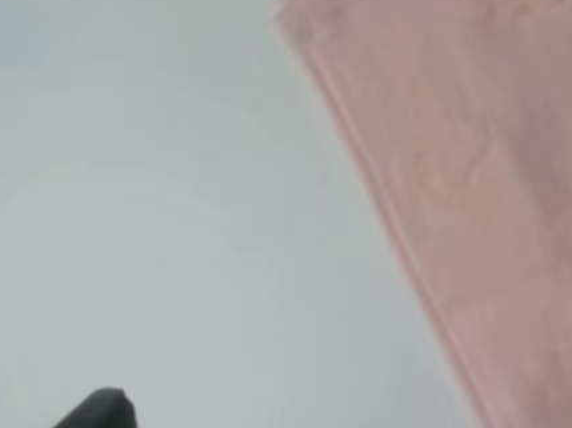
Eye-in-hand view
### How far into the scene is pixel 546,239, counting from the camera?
Around 26.5 cm

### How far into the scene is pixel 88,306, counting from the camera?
Around 32.1 cm

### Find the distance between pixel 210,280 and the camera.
Around 30.4 cm

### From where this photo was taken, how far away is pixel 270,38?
Around 28.3 cm

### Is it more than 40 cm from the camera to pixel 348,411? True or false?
False

